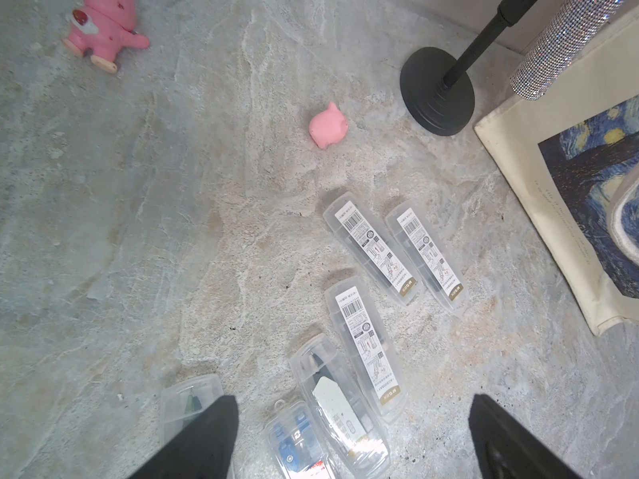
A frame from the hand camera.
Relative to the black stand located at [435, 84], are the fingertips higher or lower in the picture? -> lower
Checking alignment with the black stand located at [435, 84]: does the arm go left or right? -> right
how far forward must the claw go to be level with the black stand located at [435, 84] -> around 34.1 cm
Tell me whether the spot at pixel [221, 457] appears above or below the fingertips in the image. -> below
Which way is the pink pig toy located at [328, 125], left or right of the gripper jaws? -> left
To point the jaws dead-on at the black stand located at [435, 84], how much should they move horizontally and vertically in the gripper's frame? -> 10.3 cm right, 11.3 cm up
